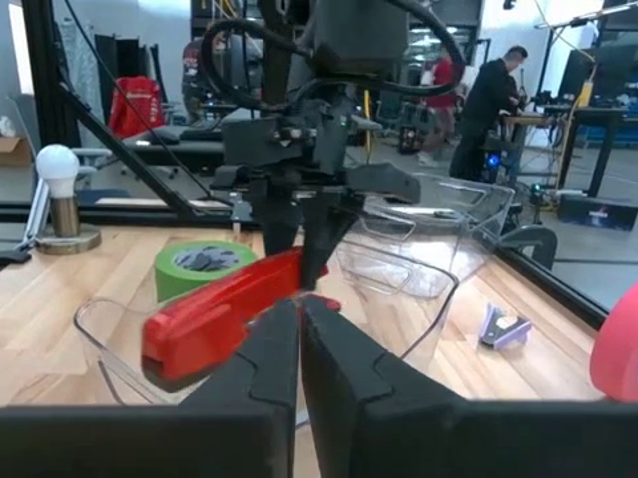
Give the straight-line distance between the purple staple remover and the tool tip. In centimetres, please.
41.1

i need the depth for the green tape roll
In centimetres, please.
49.9

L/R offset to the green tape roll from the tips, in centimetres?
8.7 left

